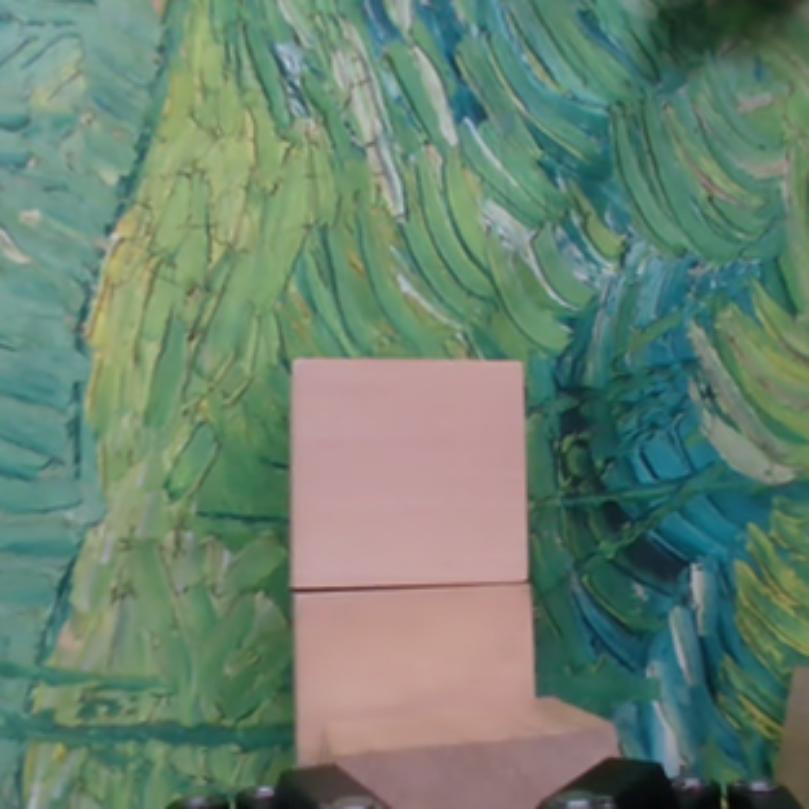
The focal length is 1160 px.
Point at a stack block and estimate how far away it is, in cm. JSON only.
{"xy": [422, 712], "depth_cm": 29.9}
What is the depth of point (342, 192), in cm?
36.1
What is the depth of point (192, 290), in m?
0.350
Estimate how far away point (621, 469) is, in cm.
36.9
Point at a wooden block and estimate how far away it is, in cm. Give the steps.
Pixel: (407, 650)
Endpoints: (296, 678), (534, 669)
Apparent span = sqrt((534 - 296)**2 + (678 - 669)**2) = 238 px
Actual span ~ 6.1 cm
Depth = focal length * actual span / apparent span = 1160 * 6.1 / 238 = 29.7 cm
